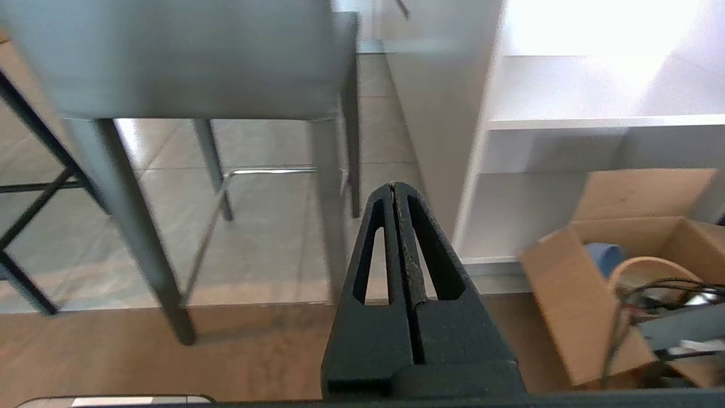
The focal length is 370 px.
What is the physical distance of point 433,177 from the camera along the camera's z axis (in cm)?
98.6

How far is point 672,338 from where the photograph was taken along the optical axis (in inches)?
22.67

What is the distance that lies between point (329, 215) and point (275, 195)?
2.234ft

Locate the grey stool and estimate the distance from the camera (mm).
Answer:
(180,57), 426 mm

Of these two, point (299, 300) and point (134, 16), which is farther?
point (299, 300)

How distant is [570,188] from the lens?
1034 mm

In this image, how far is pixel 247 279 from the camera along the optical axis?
948 mm

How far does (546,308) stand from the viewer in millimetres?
699

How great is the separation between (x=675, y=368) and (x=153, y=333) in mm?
988

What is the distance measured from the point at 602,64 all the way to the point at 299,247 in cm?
87.3

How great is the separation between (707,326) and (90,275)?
4.370 ft

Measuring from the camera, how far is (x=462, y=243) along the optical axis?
34.05 inches

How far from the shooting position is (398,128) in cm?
157.2

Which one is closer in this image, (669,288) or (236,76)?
(236,76)

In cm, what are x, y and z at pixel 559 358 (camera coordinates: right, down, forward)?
(42.1, 33.2, 78.1)

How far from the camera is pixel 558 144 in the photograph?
104.9 centimetres

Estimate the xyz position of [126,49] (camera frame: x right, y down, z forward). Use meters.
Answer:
(-0.280, -0.182, 0.419)

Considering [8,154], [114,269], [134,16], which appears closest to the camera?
[134,16]
